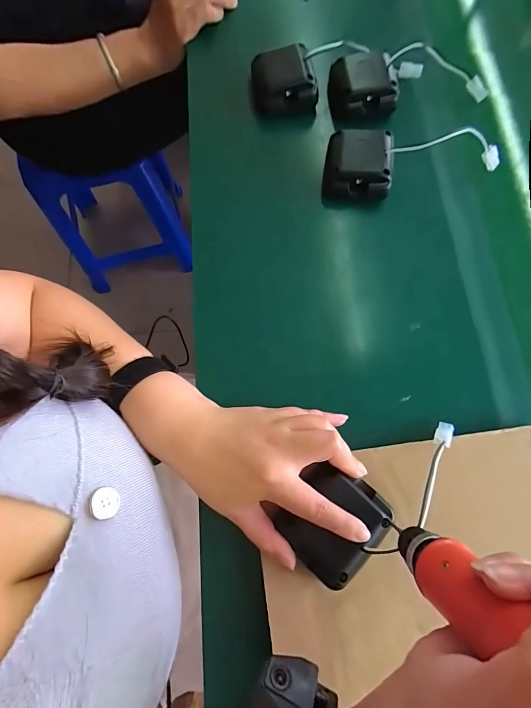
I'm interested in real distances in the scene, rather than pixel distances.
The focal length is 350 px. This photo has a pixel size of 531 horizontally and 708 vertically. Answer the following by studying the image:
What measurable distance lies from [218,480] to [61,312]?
0.675 feet

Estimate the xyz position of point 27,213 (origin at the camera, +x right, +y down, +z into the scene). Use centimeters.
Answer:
(-99.4, -58.8, 146.5)

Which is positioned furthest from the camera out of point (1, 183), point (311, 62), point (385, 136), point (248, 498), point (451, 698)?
point (1, 183)

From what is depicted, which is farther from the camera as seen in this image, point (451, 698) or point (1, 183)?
point (1, 183)

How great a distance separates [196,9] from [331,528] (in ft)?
1.86

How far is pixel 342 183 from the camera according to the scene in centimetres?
34.8

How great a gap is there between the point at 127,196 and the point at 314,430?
3.763 ft

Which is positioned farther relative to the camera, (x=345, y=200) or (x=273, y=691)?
(x=345, y=200)

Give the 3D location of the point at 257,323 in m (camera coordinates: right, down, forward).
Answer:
(-0.014, -0.053, 0.599)

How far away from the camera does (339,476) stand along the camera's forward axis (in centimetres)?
25.9

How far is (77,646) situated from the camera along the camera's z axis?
17.3 centimetres

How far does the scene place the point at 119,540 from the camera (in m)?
0.21

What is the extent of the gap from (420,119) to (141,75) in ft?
1.23

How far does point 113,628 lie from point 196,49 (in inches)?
23.22

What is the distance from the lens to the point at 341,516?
9.28 inches

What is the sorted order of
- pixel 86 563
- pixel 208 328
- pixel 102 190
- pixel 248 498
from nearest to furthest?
1. pixel 86 563
2. pixel 248 498
3. pixel 208 328
4. pixel 102 190

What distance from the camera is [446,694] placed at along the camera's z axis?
120 millimetres

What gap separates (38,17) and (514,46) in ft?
3.17

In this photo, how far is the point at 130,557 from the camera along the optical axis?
208 mm

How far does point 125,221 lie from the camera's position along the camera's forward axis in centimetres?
118.5

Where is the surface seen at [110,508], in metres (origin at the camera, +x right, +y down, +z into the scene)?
(-0.091, 0.090, 0.205)

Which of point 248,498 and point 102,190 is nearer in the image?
point 248,498

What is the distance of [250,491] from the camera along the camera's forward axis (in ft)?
0.79
